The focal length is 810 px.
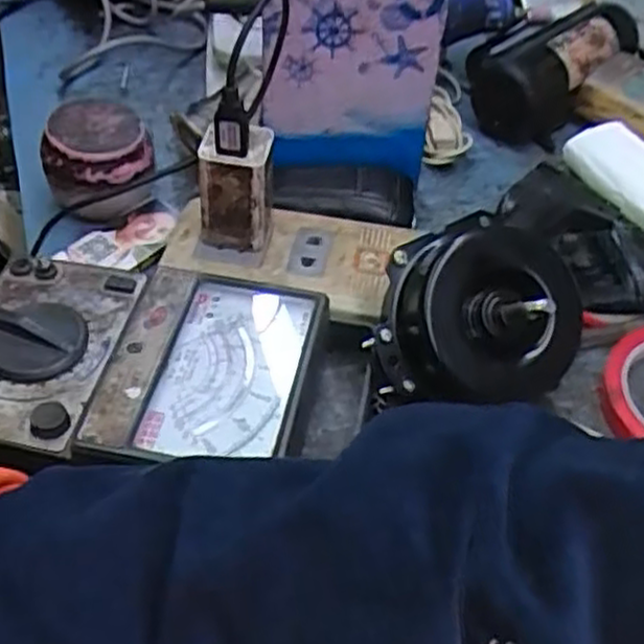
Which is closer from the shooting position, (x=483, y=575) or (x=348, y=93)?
(x=483, y=575)

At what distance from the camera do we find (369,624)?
0.623 ft

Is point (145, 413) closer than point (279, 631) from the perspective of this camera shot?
No

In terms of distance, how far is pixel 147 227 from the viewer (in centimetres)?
47.9

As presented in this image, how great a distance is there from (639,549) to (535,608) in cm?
2.6

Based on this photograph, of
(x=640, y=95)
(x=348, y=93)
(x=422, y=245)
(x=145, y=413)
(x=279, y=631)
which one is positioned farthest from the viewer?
(x=640, y=95)

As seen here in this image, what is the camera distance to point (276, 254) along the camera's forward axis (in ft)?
1.434

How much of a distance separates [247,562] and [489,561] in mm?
61

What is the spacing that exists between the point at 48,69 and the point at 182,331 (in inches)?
12.77

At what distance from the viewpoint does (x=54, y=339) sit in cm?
36.8

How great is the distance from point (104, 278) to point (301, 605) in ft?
0.817

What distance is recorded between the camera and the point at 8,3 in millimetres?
649

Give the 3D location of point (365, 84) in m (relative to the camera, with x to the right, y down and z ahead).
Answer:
(0.024, -0.134, 0.457)

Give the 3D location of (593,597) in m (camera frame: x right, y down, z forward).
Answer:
(0.059, 0.060, 0.173)

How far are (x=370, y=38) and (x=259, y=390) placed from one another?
20.3cm

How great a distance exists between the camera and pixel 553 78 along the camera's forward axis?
55.5cm

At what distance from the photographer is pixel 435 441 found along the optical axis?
210 millimetres

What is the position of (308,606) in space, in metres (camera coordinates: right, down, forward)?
(-0.003, 0.070, 0.196)

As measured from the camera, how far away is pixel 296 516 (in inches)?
8.10

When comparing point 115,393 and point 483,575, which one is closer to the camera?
point 483,575

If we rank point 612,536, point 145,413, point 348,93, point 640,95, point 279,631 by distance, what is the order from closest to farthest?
point 612,536 → point 279,631 → point 145,413 → point 348,93 → point 640,95

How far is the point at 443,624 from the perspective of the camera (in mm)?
186

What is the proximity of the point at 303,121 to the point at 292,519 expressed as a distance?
31.8 centimetres
